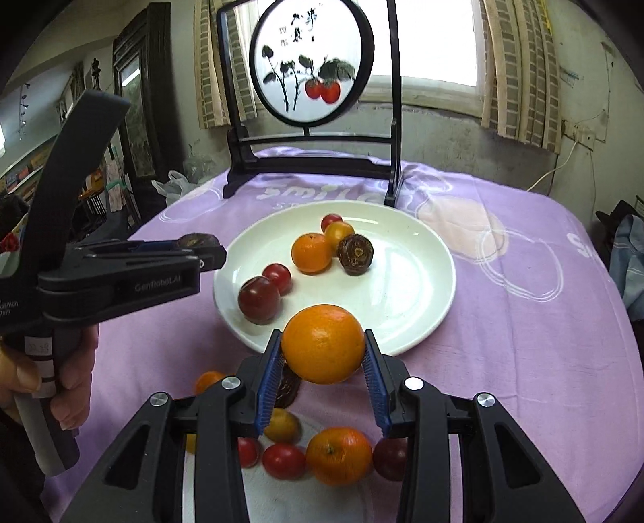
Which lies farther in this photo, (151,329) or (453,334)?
(151,329)

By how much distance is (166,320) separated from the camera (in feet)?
0.80

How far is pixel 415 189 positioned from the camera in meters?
0.42

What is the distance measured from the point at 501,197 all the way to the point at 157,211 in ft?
5.99

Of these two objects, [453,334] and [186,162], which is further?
[186,162]

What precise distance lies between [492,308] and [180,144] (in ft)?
5.71

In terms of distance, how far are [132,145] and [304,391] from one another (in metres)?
1.88

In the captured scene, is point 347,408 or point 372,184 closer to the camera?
point 347,408

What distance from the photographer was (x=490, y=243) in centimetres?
29.1

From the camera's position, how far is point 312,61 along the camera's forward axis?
11.89 inches

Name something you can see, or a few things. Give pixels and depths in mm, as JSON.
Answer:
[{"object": "orange", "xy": [323, 344], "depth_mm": 100}]

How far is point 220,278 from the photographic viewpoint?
0.25 m

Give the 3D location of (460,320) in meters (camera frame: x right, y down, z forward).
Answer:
(0.137, 0.046, 0.218)

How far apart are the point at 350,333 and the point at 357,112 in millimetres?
1055

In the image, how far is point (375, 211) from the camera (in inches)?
13.00

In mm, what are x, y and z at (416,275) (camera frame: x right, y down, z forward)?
(102, 2, 260)

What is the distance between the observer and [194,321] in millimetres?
243

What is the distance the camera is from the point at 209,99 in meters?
0.81
